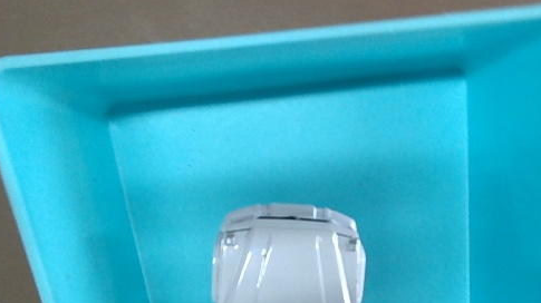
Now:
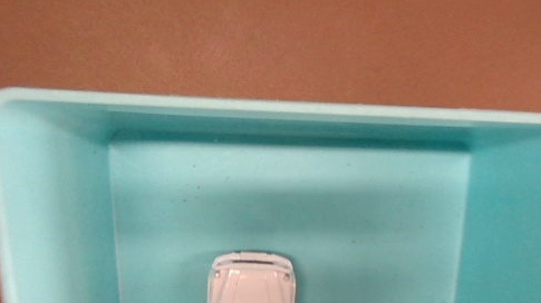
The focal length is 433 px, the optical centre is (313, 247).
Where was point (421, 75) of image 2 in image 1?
[405, 4]
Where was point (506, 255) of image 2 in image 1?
[515, 173]
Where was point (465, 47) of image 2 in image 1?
out of view
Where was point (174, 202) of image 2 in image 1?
[180, 169]
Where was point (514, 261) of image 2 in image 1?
[524, 176]
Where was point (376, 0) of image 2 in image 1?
out of view
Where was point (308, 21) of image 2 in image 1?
out of view
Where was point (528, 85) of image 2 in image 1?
out of view
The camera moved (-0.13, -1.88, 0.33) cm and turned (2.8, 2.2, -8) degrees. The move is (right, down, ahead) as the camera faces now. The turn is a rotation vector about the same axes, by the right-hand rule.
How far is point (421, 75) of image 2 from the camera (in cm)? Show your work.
Match in image 1: (405, 4)
Lens distortion: small
With the camera's turn undone = (405, 4) rotated by (-2.8, -2.2, 8) degrees = (416, 46)
Disparity in y = 46 − 75 = -29 px
Pixels from centre = 46 − 247 = -201 px
Depth = (focal length × move down − pixels from centre × move ahead) / disparity = (433 × (-1.88) − (-201) × 0.33) / (-29) = (-814.04 − (-66.33)) / (-29) = -747.71 / (-29) = 25.8 cm
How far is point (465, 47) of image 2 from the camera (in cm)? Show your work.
Match in image 1: out of view, so can't triangulate
Depth by eye ≈ 25.7 cm
